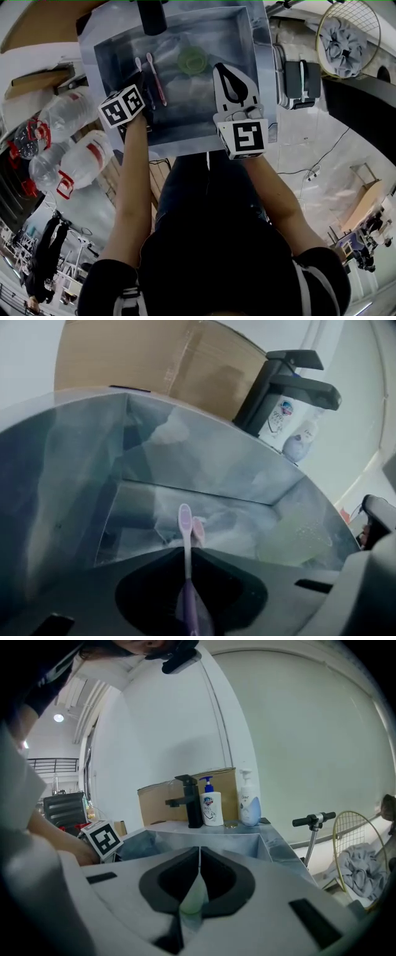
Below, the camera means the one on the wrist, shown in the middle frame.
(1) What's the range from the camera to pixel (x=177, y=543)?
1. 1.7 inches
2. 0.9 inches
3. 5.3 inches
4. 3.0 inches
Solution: 3. 5.3 inches
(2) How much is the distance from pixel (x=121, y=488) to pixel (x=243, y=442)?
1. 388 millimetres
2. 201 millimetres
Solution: 2. 201 millimetres
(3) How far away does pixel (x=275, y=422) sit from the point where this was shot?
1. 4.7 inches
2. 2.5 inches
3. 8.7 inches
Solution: 3. 8.7 inches
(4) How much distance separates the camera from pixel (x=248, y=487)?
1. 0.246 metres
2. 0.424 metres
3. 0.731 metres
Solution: 1. 0.246 metres
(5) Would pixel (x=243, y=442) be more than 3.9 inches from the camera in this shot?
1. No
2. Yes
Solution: 2. Yes
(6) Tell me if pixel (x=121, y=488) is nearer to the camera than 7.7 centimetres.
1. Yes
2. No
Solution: 2. No
